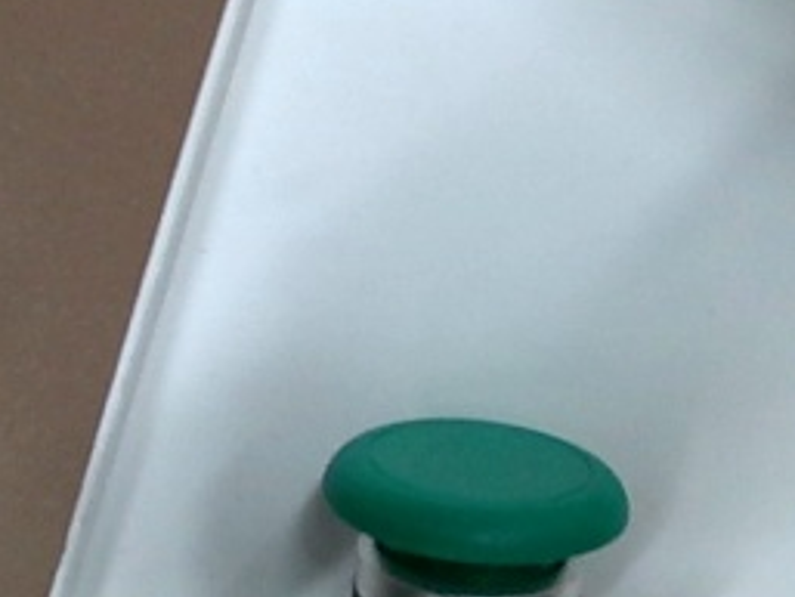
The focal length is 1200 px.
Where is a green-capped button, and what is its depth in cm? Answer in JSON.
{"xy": [477, 493], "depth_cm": 18.6}
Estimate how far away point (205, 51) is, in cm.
24.4
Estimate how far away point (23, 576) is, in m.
0.26
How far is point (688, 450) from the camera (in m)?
0.23
